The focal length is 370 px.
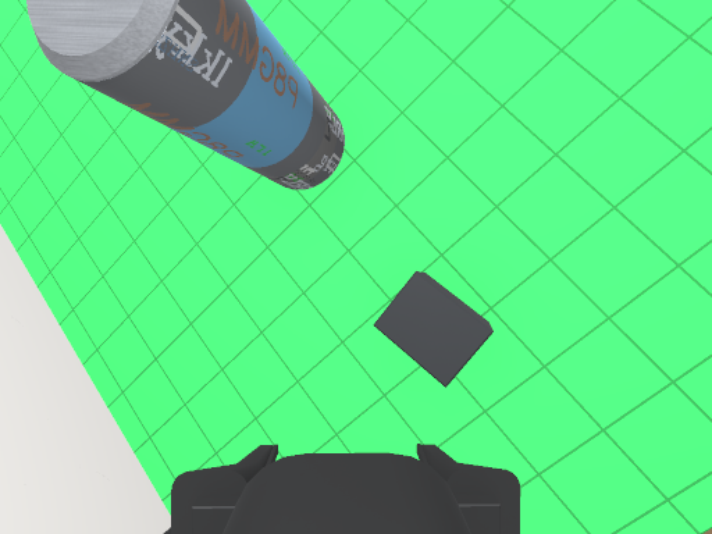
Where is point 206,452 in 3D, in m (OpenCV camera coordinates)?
(-0.094, 0.117, 0.236)

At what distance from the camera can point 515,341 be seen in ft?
0.613

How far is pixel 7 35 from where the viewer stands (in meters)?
0.307

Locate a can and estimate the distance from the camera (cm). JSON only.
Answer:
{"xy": [199, 78], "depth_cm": 11.1}

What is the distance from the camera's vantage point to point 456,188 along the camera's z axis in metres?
0.198

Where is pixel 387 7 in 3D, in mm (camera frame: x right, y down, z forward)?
(18, -148, 213)

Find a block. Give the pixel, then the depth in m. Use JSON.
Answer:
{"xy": [434, 327], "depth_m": 0.158}

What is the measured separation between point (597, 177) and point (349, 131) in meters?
0.130

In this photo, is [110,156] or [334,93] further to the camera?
[110,156]

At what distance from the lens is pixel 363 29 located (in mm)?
217

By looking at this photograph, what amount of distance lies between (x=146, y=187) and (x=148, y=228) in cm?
2.9

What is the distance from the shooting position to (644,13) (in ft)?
0.578

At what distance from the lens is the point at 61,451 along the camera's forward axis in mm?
486

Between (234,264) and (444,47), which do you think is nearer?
(444,47)

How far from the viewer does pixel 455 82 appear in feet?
0.658

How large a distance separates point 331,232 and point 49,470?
1.687 feet

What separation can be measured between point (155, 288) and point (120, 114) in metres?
0.129

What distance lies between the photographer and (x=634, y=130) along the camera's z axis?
6.91 inches

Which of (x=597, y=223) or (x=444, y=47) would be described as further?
(x=444, y=47)
